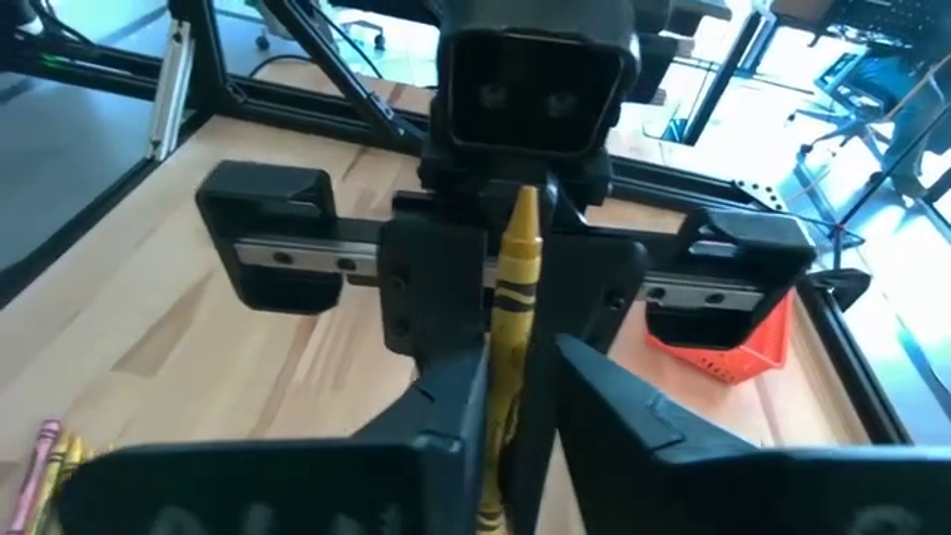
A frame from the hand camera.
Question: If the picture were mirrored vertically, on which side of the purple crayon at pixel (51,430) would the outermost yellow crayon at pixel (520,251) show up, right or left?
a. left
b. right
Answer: b.

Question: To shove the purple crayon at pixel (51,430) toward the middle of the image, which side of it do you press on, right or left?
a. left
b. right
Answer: a.

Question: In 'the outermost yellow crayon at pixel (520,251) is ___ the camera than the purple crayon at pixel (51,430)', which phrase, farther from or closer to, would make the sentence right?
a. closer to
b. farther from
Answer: a.

